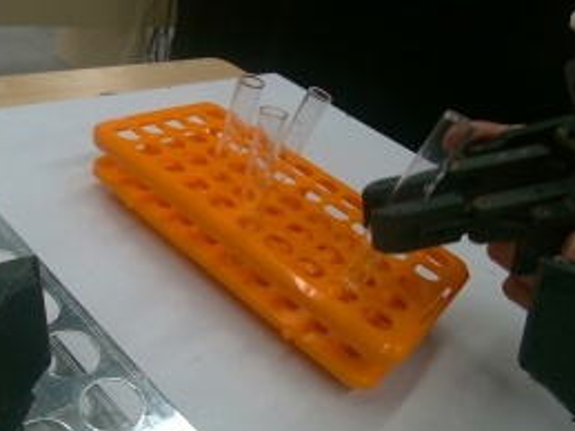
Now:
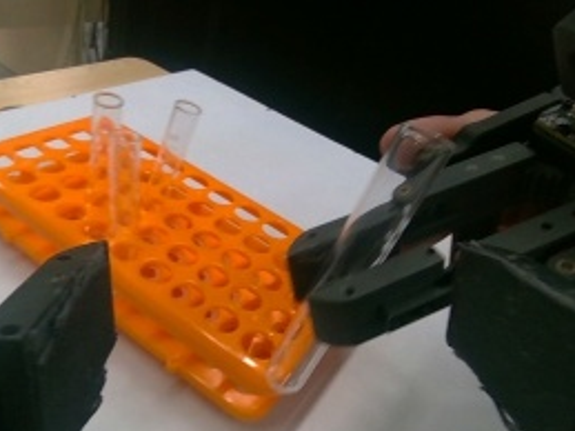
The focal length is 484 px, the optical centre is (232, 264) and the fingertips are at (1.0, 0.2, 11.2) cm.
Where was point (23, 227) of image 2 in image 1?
[148, 195]
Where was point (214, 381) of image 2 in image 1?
[331, 348]
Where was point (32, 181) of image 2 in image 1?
[158, 153]
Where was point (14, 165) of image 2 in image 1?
[140, 139]
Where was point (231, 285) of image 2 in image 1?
[347, 263]
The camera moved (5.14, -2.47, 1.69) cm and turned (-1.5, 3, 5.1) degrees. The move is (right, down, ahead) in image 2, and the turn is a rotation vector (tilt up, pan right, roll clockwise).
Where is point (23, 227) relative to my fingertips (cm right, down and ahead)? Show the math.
Same point in image 1: (148, 195)
Lens distortion: small
With the camera's turn undone = (148, 195) rotated by (1.5, -3, -5.1) degrees = (115, 190)
Shift in x = 115 − 23 = 92 px
Pixels from centre = 115 − 232 = -117 px
Depth = (focal length × move right − pixels from centre × move ahead) / shift = (484 × 5.14 − (-117) × 1.69) / 92 = (2487.76 − (-197.73)) / 92 = 2685.49 / 92 = 29.2 cm
Right of the camera = (x − centre x) × depth / focal length = (23 − 232) × 29.2 / 484 = -12.6 cm
Down from the camera = (y − centre y) × depth / focal length = (227 − 264) × 29.2 / 484 = -2.2 cm
Offset = (right, down, depth) − fingertips = (-12.6, -2.2, 29.2) − (1.0, 0.2, 11.2) = (-13.6, -2.4, 18.0) cm
Is that point where the fingertips would close? no
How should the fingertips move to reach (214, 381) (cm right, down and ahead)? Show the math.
Same point in image 1: (331, 348)
Lens distortion: small
With the camera's turn undone = (331, 348) rotated by (1.5, -3, -5.1) degrees = (311, 326)
Shift in x = 311 − 214 = 97 px
Pixels from centre = 311 − 232 = 79 px
Depth = (focal length × move right − pixels from centre × move ahead) / shift = (484 × 5.14 − 79 × 1.69) / 97 = (2487.76 − 133.51) / 97 = 2354.25 / 97 = 24.3 cm
Right of the camera = (x − centre x) × depth / focal length = (214 − 232) × 24.3 / 484 = -0.9 cm
Down from the camera = (y − centre y) × depth / focal length = (381 − 264) × 24.3 / 484 = 5.9 cm
Offset = (right, down, depth) − fingertips = (-0.9, 5.9, 24.3) − (1.0, 0.2, 11.2) = (-1.9, 5.7, 13.1) cm
Is that point where the fingertips would close? no
